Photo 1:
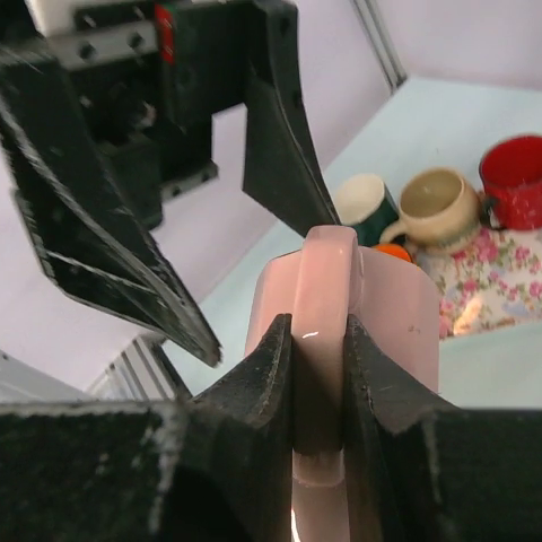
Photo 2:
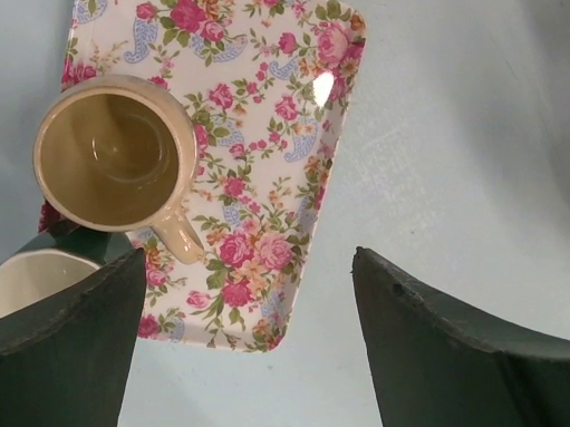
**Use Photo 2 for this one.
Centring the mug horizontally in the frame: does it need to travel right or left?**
right

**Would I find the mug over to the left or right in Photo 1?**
right

